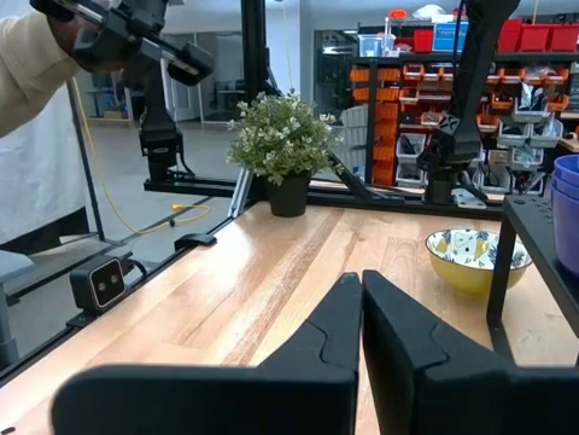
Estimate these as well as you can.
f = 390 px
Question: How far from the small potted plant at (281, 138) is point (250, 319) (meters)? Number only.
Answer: 0.295

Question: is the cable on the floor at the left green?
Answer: No, the cable on the floor at the left is yellow.

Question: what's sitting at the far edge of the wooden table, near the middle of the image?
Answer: It's a leafy plant with small pale flowers in a dark pot.

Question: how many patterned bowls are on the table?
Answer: There's one patterned bowl on the table.

